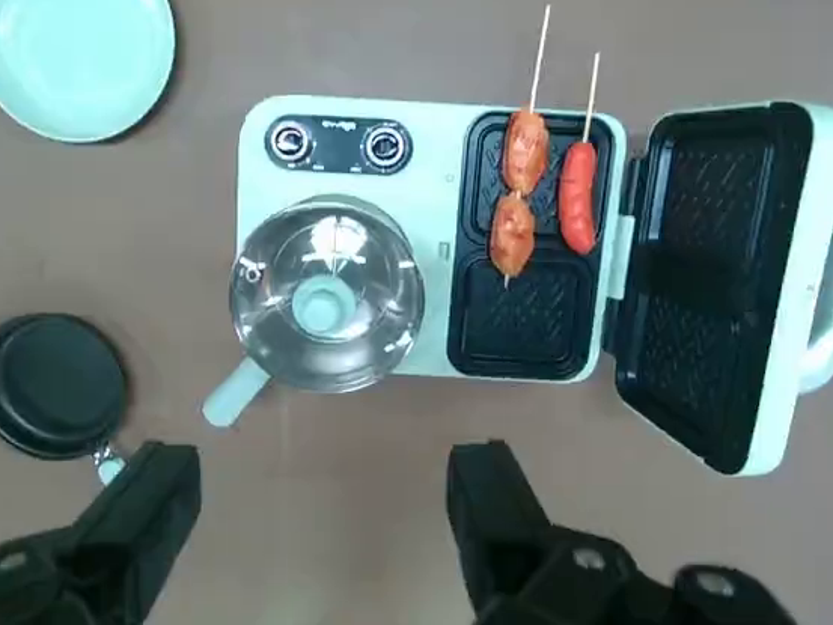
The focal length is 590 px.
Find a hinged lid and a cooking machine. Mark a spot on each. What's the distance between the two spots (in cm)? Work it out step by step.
Hinged lid: pixel (722, 301), depth ≈ 42.1 cm
Cooking machine: pixel (436, 249), depth ≈ 55.2 cm
Gap in the image plane ≈ 19.7 cm
Depth gap = 55.2 - 42.1 = 13.1 cm
Distance = √(gap in the image plane² + depth gap²) = √(19.7² + 13.1²) = 23.7 cm
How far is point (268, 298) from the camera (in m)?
0.463
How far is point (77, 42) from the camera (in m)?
0.570
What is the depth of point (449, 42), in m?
0.569
